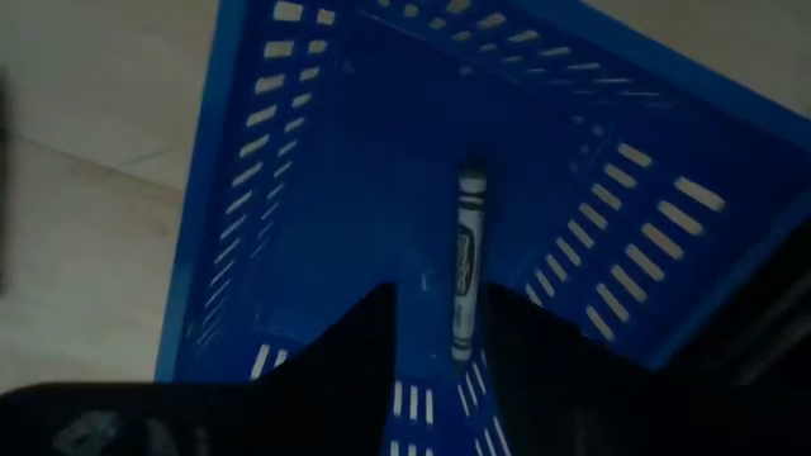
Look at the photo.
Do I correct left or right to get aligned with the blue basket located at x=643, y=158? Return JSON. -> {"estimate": "right"}
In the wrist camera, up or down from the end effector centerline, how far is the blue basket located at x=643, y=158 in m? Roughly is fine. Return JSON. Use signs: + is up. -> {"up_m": 0.04}
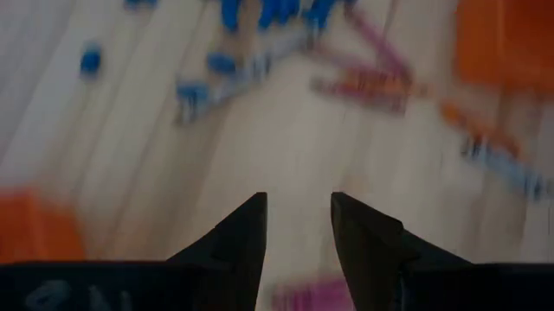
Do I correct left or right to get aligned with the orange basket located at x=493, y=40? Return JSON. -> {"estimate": "right"}
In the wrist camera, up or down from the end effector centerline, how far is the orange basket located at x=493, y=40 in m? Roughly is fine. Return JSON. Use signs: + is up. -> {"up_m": 0.07}
